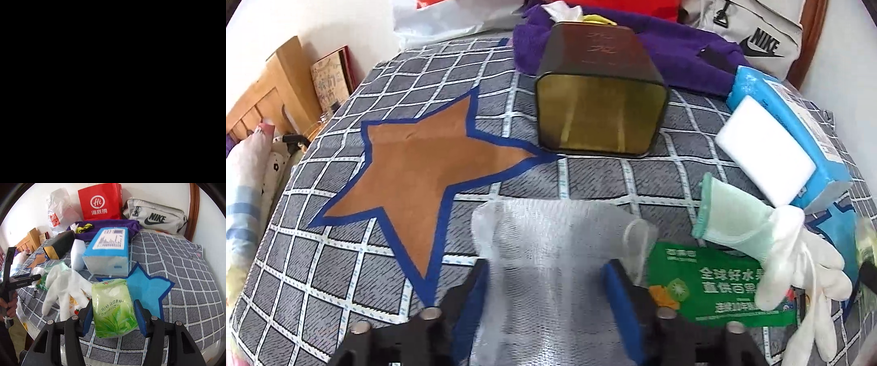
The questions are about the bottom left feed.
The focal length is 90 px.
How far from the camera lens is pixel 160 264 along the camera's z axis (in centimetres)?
19.3

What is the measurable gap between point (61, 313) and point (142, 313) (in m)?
0.134

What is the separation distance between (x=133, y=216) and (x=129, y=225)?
0.076 meters

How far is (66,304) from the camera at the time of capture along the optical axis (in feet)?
0.456

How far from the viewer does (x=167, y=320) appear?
0.117 metres

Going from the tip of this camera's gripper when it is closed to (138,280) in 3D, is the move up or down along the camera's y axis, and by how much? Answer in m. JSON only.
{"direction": "up", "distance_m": 0.033}

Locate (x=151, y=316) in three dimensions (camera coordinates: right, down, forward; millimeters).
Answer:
(36, 38, 75)

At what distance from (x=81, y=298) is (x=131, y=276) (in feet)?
0.366

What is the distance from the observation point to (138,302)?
4.13 inches

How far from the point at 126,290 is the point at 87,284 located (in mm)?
86

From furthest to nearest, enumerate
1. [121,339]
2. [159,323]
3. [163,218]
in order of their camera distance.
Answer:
[163,218] > [121,339] > [159,323]

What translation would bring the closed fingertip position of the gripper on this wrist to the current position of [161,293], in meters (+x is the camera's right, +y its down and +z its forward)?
(0.086, -0.008, 0.018)

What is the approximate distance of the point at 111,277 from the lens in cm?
18.8

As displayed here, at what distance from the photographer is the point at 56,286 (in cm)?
14.9

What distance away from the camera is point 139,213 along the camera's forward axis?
13.53 inches

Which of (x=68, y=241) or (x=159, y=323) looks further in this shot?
(x=68, y=241)

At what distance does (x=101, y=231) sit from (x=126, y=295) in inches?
8.03

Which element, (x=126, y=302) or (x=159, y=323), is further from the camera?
(x=126, y=302)

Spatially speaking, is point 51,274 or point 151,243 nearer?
point 51,274

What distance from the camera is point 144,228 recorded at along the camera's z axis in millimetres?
389

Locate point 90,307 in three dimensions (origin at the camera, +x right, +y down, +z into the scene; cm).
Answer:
(-2.8, 3.4, 9.5)

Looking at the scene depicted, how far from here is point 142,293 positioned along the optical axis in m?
0.155

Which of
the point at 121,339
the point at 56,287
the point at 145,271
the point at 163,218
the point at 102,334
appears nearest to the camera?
the point at 102,334

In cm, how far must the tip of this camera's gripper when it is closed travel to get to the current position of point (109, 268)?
7.5

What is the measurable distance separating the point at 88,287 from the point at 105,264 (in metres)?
0.056

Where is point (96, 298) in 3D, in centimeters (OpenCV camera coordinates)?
(-2.3, 2.5, 10.6)

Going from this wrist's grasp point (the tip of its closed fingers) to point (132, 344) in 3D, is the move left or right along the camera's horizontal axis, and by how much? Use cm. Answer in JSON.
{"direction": "right", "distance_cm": 2.5}
